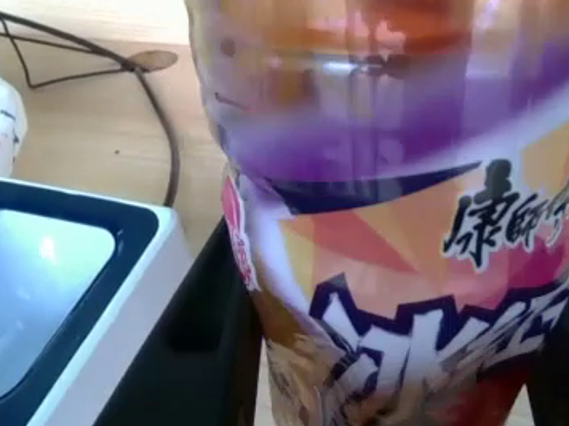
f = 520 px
Operator: Could you estimate how far pixel (246, 319) is from the camera?
Robot: About 9.1 cm.
Operator: Depth estimate for pixel (464, 240), please.
Robot: It's about 6.6 cm away.
Operator: I wonder if pixel (354, 249) is further away from the camera than pixel (130, 59). Reply YES or NO.
Robot: NO.
Operator: Which is further off, pixel (230, 0) or pixel (294, 327)?
Robot: Pixel (294, 327).
Operator: How far does pixel (365, 295) lie from the point of view of this shot?
Robot: Depth: 7.2 cm.
Operator: How far apart are pixel (365, 295) and pixel (130, 59) in real space, point to point?
Robot: Best guess: 45.4 cm.
Operator: how far is pixel (246, 319) from pixel (230, 0) in real life
Robot: Just about 5.2 cm.
